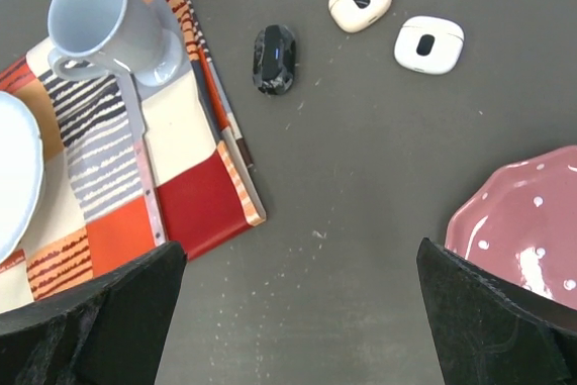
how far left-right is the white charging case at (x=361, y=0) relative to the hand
4.9 centimeters right
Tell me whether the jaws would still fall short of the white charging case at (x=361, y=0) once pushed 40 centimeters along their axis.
no
